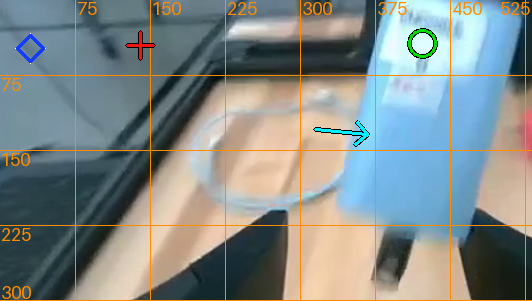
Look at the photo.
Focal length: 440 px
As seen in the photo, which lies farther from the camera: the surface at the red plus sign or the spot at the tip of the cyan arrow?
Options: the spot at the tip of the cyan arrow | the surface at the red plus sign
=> the surface at the red plus sign
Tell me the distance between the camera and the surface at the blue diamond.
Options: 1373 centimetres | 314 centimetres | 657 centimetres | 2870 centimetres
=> 314 centimetres
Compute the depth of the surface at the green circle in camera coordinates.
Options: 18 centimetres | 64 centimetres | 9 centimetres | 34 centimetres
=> 9 centimetres
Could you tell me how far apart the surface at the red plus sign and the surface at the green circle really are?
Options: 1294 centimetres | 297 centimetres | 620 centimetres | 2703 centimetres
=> 297 centimetres
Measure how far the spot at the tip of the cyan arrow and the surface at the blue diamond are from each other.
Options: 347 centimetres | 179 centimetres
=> 347 centimetres
